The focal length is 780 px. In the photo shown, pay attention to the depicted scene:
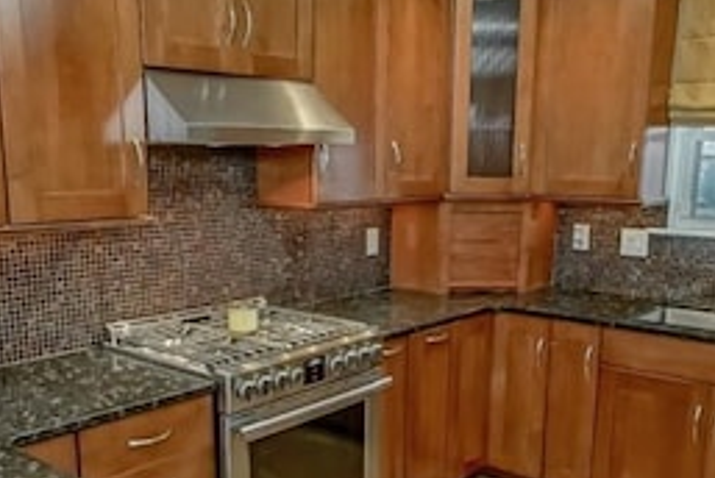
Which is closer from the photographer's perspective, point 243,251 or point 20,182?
point 20,182

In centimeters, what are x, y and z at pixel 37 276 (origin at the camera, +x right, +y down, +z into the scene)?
(-99, 12, 243)

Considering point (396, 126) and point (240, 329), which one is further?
point (396, 126)

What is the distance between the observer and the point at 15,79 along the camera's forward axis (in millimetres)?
2077

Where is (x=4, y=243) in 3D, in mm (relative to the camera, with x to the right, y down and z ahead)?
(-1042, 19, 2329)

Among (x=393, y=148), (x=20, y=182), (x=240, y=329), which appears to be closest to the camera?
(x=20, y=182)

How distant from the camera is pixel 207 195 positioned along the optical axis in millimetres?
2897

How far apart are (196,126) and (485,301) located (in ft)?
5.30

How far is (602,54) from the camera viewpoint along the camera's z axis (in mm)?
3287

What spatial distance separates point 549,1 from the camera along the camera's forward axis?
11.2 ft

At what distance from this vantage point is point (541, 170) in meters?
3.46

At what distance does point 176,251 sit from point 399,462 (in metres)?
1.18

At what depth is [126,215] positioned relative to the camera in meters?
2.34

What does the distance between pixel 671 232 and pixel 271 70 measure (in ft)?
6.18

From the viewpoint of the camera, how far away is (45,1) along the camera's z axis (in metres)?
2.13

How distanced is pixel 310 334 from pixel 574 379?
4.01 feet

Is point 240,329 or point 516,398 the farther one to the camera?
point 516,398

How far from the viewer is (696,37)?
3279 mm

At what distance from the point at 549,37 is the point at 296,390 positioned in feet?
6.37

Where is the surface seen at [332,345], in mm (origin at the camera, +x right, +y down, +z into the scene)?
(-81, 359, 2559)

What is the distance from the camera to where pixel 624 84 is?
127 inches

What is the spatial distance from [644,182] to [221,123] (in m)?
1.82

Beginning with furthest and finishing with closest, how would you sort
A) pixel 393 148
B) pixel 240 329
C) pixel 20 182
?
pixel 393 148, pixel 240 329, pixel 20 182
